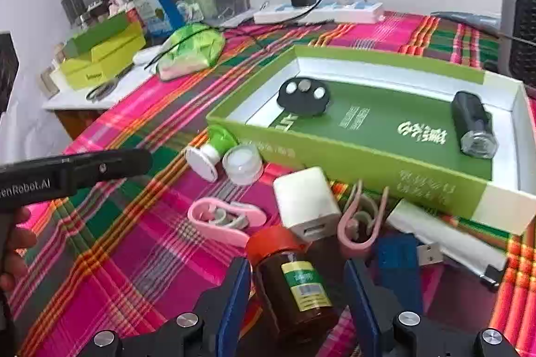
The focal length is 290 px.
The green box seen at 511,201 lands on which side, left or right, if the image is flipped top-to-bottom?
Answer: Right.
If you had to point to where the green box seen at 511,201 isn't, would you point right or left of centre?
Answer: Left.
